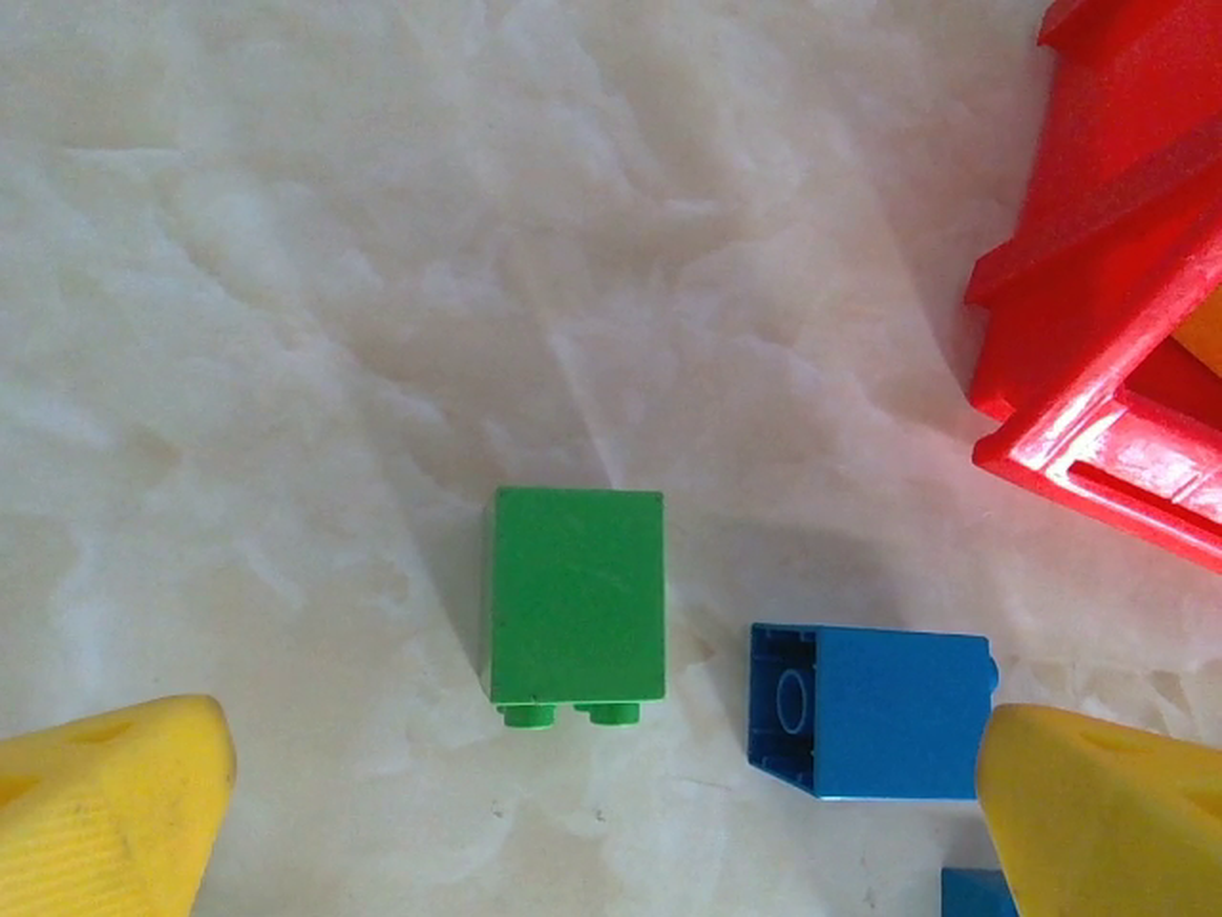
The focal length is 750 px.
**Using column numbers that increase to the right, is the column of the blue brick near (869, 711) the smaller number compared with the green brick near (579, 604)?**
no

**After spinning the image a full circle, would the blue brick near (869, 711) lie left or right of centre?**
right

